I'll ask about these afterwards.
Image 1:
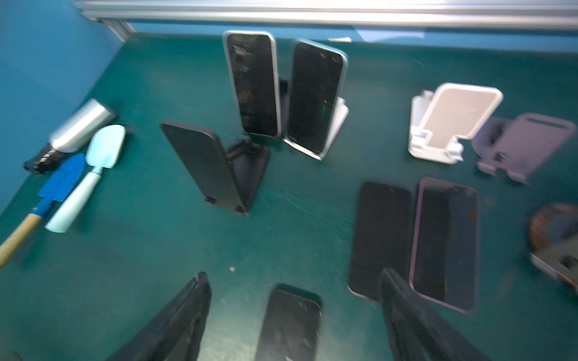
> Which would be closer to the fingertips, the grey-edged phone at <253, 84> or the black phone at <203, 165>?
The black phone
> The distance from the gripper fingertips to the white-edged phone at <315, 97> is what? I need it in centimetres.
22.2cm
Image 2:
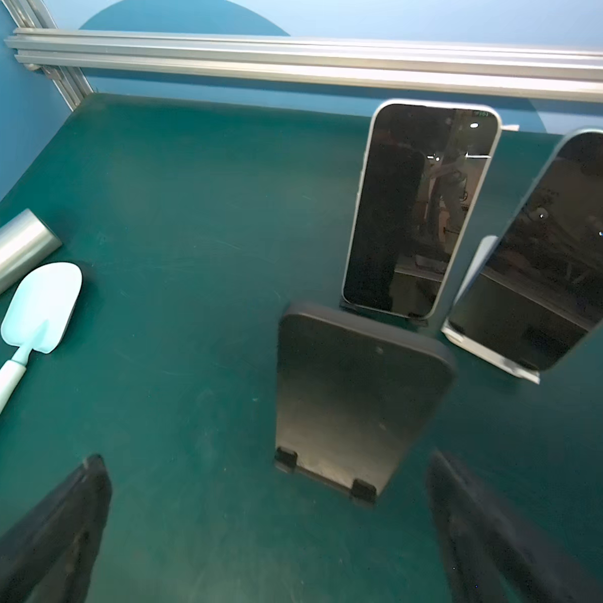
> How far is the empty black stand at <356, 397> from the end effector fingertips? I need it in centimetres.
8.3cm
